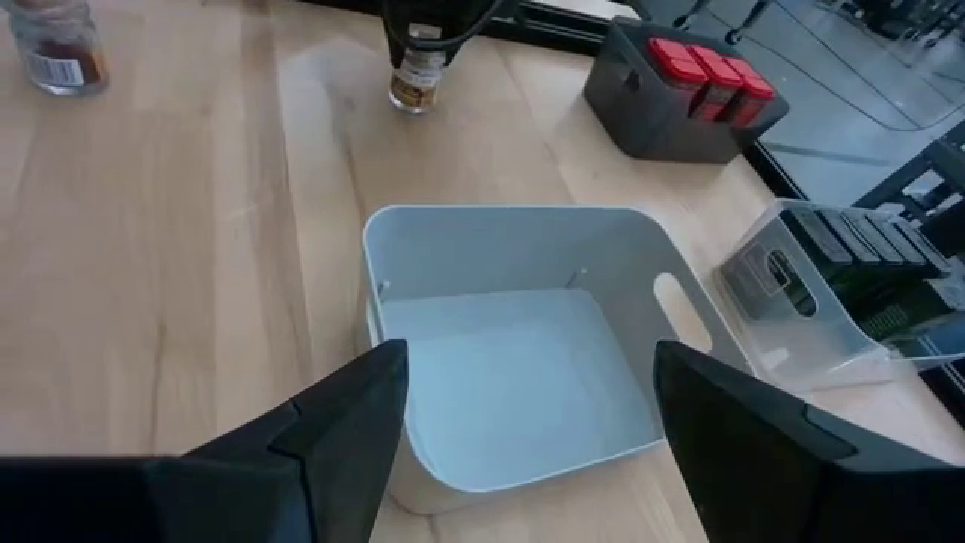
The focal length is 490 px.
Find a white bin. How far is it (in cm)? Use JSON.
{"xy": [510, 287], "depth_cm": 33.6}
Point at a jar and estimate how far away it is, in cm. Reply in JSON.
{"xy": [68, 58], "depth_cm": 29.3}
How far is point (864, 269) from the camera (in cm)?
37.3
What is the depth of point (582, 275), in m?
0.351
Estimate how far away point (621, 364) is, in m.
0.338
